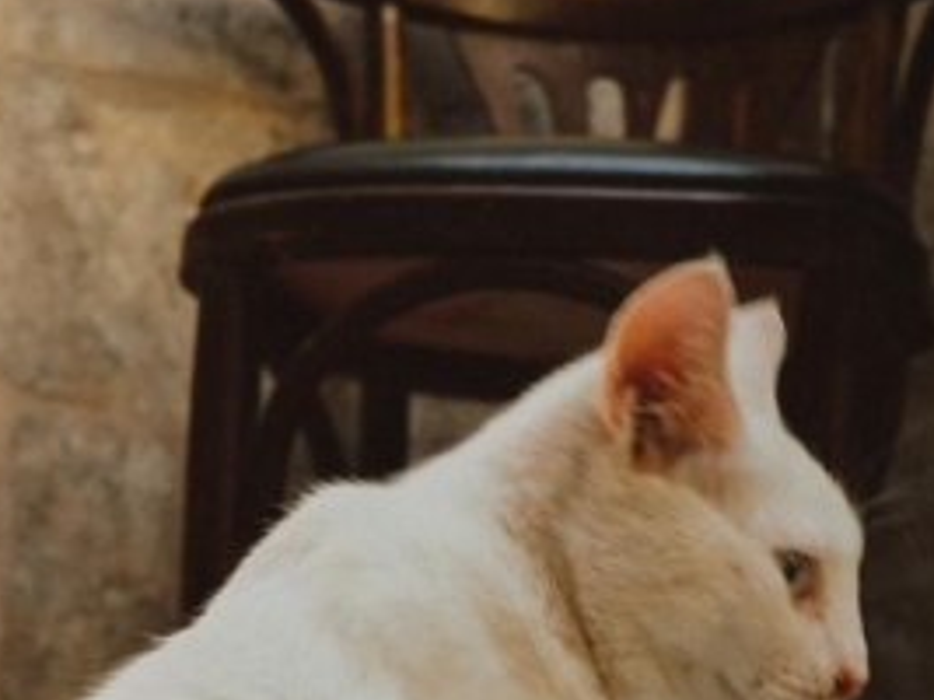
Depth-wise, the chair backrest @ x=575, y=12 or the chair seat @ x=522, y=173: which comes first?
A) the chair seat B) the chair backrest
A

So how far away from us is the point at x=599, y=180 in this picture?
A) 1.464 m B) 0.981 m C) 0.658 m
A

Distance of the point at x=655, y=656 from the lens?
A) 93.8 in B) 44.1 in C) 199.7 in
B

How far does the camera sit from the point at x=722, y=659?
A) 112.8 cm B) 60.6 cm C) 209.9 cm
A

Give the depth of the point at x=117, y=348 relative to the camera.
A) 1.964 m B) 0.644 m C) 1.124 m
A

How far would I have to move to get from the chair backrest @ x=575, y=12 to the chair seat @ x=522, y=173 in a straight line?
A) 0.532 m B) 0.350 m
A

